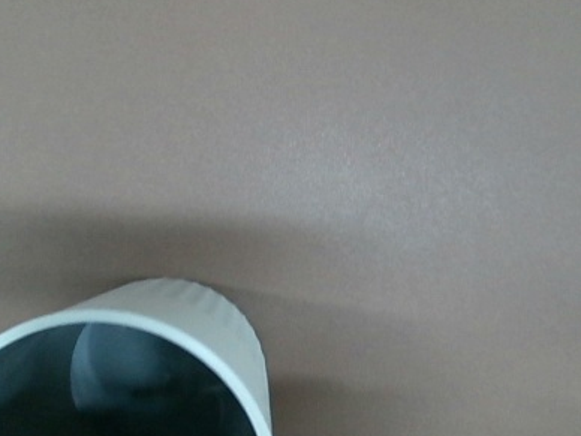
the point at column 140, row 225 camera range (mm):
214
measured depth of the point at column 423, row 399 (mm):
218
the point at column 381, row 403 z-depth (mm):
217
